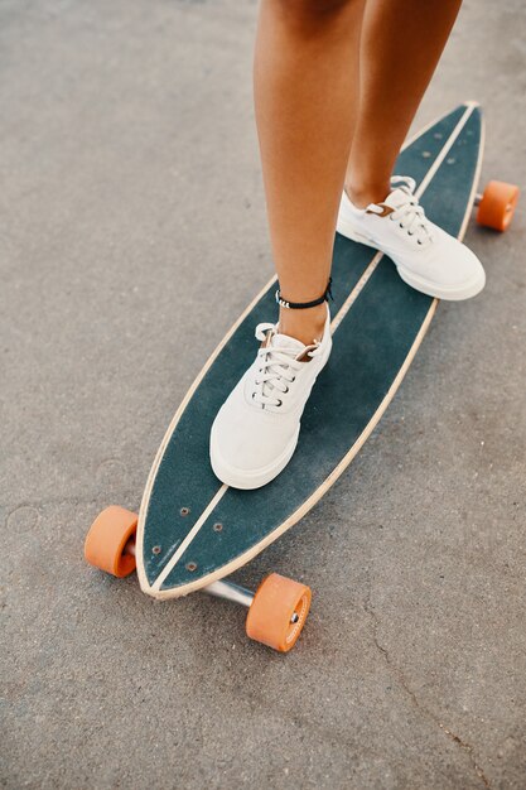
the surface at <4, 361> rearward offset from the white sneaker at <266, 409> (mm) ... 226
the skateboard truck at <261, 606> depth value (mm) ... 990
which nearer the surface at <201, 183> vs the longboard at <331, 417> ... longboard at <331, 417>
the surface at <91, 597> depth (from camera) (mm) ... 1072
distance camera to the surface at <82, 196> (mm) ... 1502
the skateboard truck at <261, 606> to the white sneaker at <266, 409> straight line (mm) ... 207
